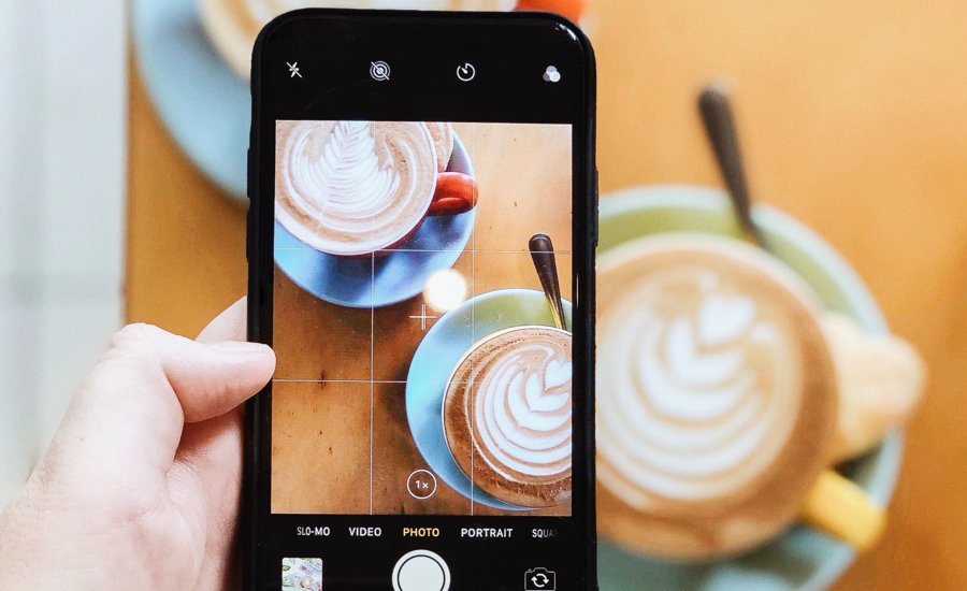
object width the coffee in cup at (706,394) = 9.4 cm
